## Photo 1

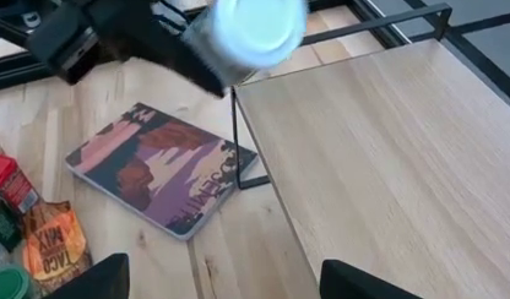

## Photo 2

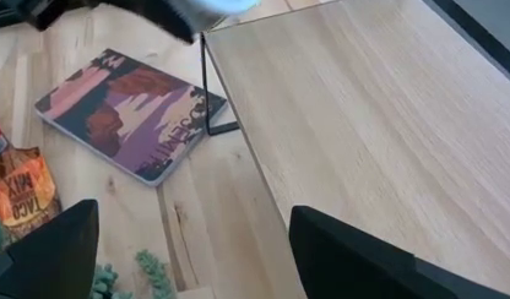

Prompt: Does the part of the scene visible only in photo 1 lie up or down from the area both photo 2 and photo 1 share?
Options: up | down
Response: up

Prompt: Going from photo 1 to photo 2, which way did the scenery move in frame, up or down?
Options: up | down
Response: up

